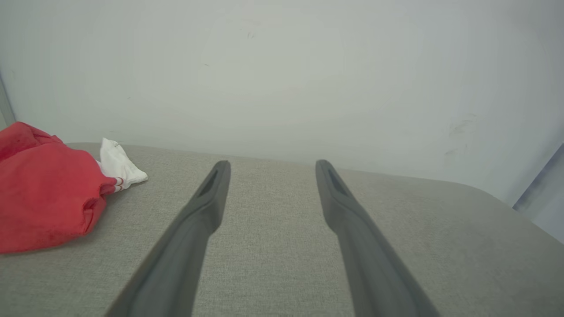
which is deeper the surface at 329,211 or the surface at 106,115 surface at 106,115
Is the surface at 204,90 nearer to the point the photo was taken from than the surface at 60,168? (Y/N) N.
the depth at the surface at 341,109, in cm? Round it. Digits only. 64
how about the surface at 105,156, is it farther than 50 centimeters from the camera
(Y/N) N.
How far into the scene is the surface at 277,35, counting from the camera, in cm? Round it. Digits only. 54
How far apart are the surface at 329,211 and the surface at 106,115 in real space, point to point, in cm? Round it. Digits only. 73
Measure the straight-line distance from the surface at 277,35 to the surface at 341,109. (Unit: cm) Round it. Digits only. 27
